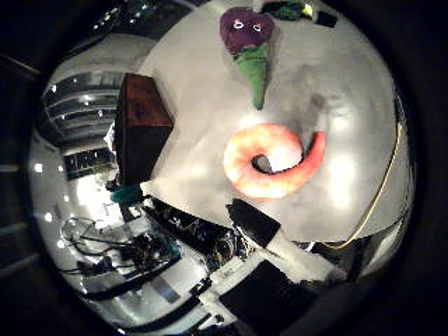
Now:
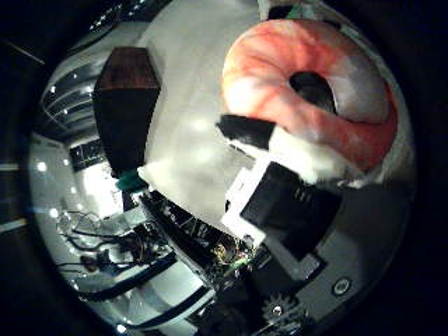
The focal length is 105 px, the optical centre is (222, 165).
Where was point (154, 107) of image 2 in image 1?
[167, 140]
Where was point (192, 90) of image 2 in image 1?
[199, 138]
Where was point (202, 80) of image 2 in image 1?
[205, 134]
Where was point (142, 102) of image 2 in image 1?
[158, 136]
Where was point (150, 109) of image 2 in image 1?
[163, 142]
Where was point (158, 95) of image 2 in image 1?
[171, 132]
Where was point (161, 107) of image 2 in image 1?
[174, 140]
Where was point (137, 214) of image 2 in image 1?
[141, 224]
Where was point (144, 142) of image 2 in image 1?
[154, 162]
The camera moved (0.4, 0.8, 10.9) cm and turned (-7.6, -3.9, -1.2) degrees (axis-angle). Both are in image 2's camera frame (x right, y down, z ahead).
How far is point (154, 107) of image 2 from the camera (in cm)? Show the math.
Same point in image 1: (167, 140)
Lens distortion: too large to triangulate
Depth by eye ≈ 20.2 cm
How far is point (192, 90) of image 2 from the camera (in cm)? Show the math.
Same point in image 1: (199, 138)
Lens distortion: too large to triangulate
Depth by eye ≈ 12.0 cm
